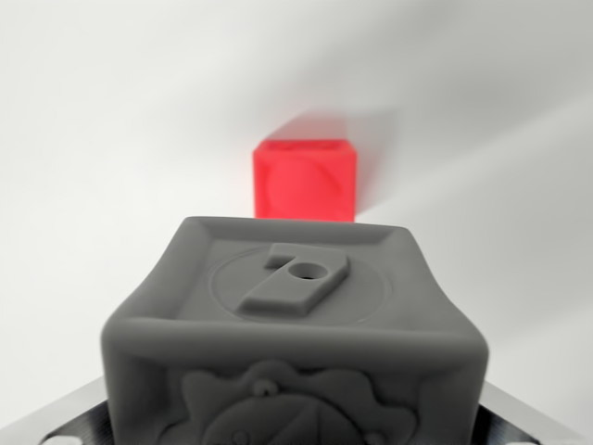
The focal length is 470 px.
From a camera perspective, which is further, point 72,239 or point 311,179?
point 72,239

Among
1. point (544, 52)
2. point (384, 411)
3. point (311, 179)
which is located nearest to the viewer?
point (384, 411)

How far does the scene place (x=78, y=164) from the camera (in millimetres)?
299

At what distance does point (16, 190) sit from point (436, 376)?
311 mm

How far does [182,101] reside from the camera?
0.939 ft

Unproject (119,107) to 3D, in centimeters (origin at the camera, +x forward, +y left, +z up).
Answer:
(28.8, 11.2, 7.1)

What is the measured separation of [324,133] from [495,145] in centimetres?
10.6

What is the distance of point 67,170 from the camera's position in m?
0.300

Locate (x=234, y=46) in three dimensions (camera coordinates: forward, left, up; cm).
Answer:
(27.7, 4.0, 10.4)

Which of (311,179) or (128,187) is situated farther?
(128,187)

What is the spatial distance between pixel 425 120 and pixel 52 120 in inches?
9.02

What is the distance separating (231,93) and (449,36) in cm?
13.2

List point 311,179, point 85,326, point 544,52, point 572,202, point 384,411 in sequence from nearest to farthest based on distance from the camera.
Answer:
point 384,411
point 311,179
point 544,52
point 572,202
point 85,326

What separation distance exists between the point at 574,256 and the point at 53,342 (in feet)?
1.194

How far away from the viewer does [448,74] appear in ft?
0.917

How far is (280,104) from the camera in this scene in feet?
0.938

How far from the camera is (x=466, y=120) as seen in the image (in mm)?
287

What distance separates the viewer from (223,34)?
27.5 centimetres

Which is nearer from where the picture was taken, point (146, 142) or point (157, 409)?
point (157, 409)

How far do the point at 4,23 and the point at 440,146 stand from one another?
269 mm

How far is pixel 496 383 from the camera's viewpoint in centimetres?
34.3

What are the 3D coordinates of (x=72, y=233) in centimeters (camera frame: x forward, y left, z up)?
(31.2, 15.3, -0.6)

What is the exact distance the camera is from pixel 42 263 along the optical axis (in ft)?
1.046
